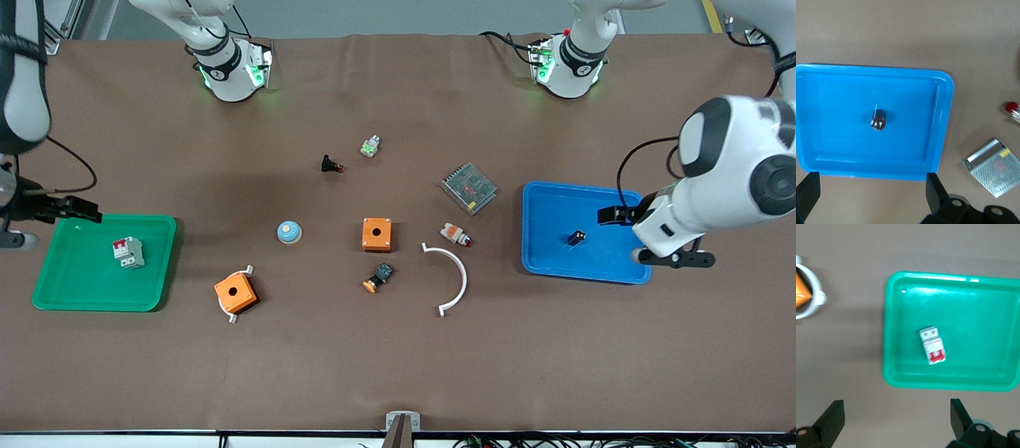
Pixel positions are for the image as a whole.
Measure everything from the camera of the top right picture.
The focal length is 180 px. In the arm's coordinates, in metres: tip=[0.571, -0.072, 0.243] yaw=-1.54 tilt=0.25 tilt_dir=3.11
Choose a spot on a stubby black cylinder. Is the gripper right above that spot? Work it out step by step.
Stubby black cylinder: at (879, 120)
Where the gripper would land: (881, 104)
Gap right in the picture ≈ -0.004 m
Gap up in the picture ≈ -0.021 m
Picture right, in the arm's axes = (cos(yaw), sin(yaw)) = (cos(-1.54), sin(-1.54)) = (0.031, -1.000)
Picture up, in the arm's axes = (-sin(yaw), cos(yaw)) = (1.000, 0.031)
Move = gap right × picture right + gap up × picture up = -0.004 × (0.031, -1.000) + (-0.021) × (1.000, 0.031) = (-0.021, 0.003) m
Target = tip + move = (0.571, -0.072) + (-0.021, 0.003) = (0.550, -0.069) m
Distance to move = √((-0.021)² + 0.003²) = 0.021 m
Lined up (within 0.02 m)? 0.021 ≥ 0.02, so no
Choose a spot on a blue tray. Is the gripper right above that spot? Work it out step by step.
Blue tray: at (943, 121)
Where the gripper would land: (881, 104)
Gap right in the picture ≈ 0.132 m
Gap up in the picture ≈ -0.033 m
Picture right, in the arm's axes = (cos(yaw), sin(yaw)) = (cos(-1.54), sin(-1.54)) = (0.031, -1.000)
Picture up, in the arm's axes = (-sin(yaw), cos(yaw)) = (1.000, 0.031)
Move = gap right × picture right + gap up × picture up = 0.132 × (0.031, -1.000) + (-0.033) × (1.000, 0.031) = (-0.029, -0.133) m
Target = tip + move = (0.571, -0.072) + (-0.029, -0.133) = (0.542, -0.205) m
Distance to move = √((-0.029)² + (-0.133)²) = 0.136 m
Lined up (within 0.02 m)? 0.136 ≥ 0.02, so no
